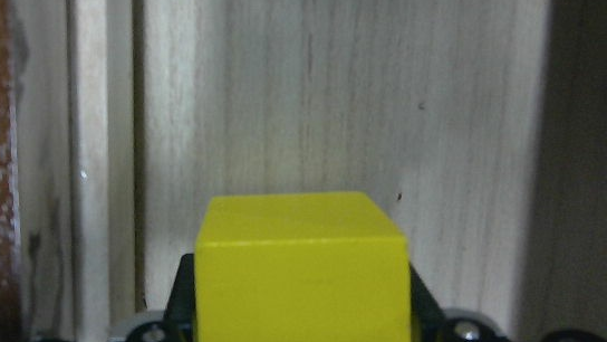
Give me the fingertip distance to the block. I need it in cm. Just the number.
Answer: 4.1
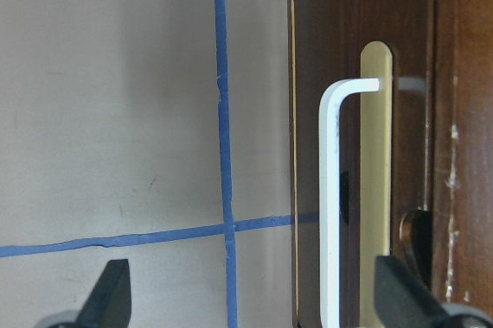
Give me the fingertip distance to the white handle. I need it in cm. Just the number.
Answer: 11.2
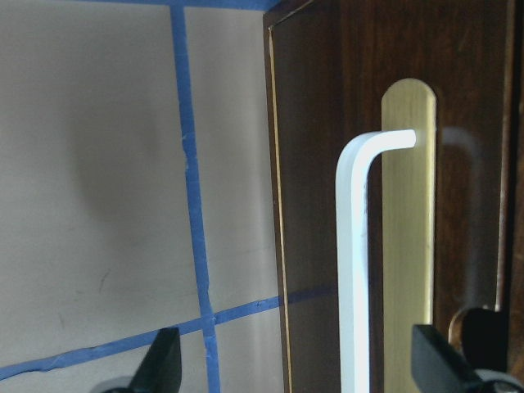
Give me the fingertip distance to the white handle. I need it in cm. Just the number.
Answer: 7.9
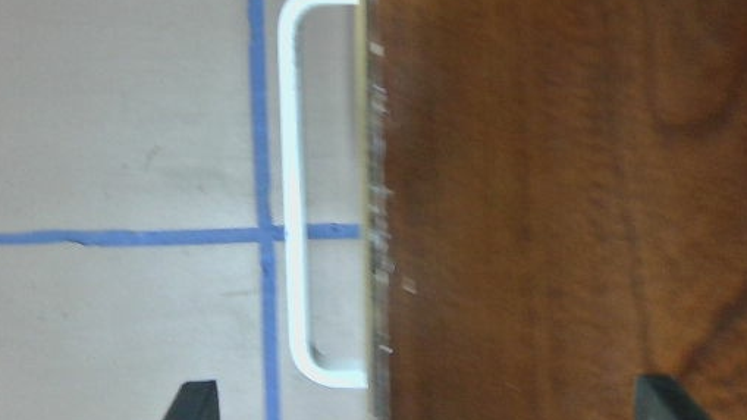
Give me the fingertip distance to the white handle. I need it in cm. Just the number.
Answer: 31.6
